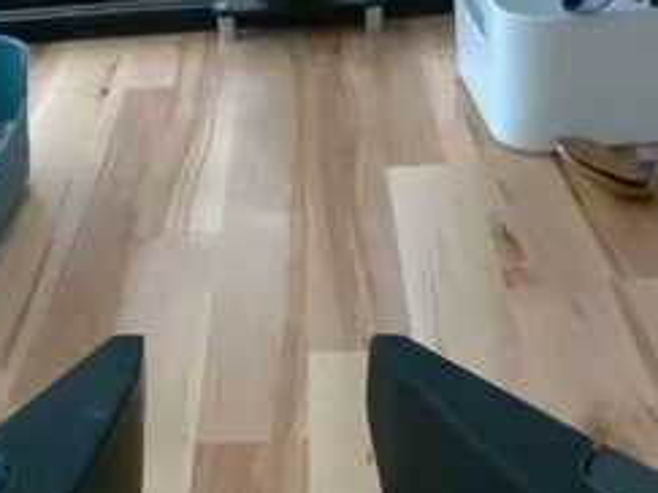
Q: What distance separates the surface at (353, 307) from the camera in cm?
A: 40.1 cm
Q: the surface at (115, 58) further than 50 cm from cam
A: Yes
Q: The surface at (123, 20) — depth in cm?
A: 65.2 cm
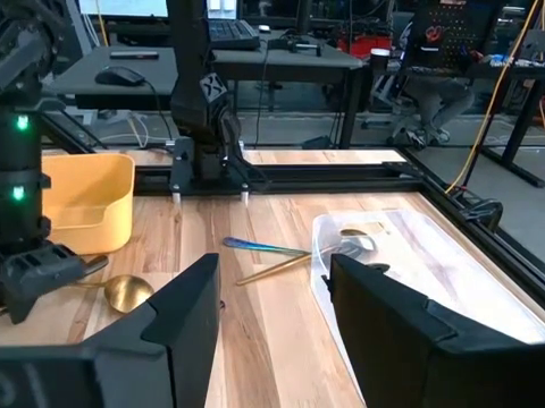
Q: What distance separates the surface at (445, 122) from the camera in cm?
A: 316.3 cm
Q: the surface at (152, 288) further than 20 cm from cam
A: Yes
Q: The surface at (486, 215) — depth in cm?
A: 56.4 cm
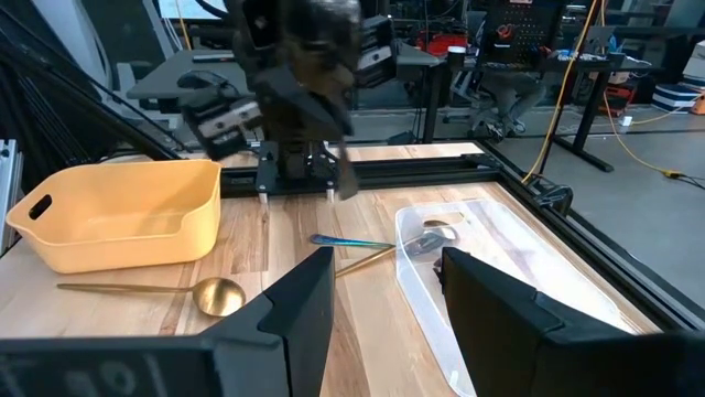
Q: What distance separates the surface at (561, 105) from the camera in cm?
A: 226.7 cm
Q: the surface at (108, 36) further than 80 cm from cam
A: Yes
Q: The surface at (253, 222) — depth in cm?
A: 52.0 cm
